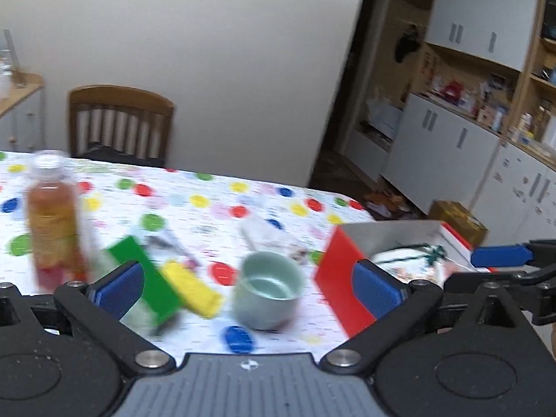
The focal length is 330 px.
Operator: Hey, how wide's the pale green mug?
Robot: To grasp the pale green mug, the gripper must open about 3.0 in.
